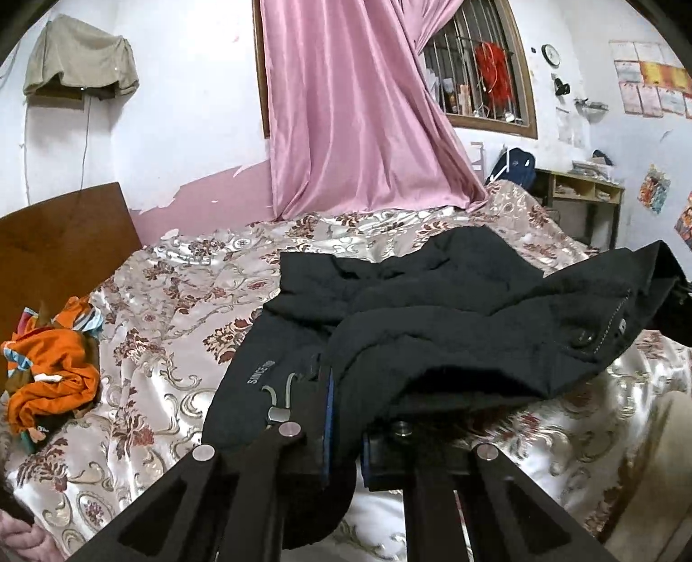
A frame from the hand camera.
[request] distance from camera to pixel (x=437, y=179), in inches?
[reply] It's roughly 52.5 inches from the lens.
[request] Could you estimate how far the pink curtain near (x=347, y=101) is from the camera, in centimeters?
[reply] Approximately 116.4 centimeters.
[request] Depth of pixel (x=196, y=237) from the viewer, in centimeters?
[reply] Its depth is about 115.2 centimeters.
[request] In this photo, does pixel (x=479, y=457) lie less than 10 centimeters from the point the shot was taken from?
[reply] Yes
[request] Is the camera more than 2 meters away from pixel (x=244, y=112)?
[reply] No
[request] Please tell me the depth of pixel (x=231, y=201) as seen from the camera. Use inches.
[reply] Estimated at 52.3 inches.
